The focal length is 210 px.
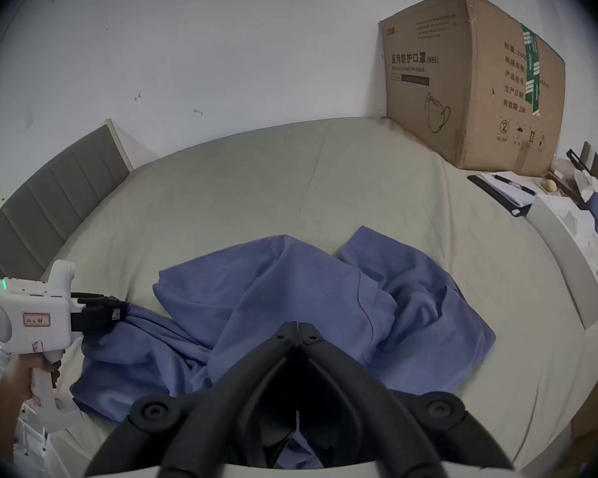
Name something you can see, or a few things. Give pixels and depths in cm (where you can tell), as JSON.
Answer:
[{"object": "pen", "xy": [515, 185]}, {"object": "shirt", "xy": [287, 290], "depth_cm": 19.7}, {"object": "white box", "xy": [569, 253]}]

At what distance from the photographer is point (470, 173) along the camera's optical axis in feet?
1.320

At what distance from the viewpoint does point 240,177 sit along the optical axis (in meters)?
0.499

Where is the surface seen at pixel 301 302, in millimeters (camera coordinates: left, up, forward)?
(-2, -60, 188)

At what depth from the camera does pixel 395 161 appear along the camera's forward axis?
0.464m

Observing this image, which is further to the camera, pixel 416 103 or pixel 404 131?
pixel 404 131

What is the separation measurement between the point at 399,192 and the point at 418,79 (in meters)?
0.502

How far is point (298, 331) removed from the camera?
0.318ft

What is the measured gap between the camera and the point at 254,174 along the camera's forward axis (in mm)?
498

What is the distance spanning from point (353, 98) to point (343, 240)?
2.842 ft

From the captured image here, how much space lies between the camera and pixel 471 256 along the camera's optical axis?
0.235 m

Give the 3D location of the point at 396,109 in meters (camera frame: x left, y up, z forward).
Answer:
(-0.427, 0.560, 0.724)

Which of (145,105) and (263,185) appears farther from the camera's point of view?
(145,105)

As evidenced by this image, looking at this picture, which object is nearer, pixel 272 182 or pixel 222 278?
pixel 222 278

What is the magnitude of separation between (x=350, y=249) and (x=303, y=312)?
122 millimetres

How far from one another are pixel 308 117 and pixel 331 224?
79.7 cm

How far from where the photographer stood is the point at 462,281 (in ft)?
0.699

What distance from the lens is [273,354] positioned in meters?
0.077
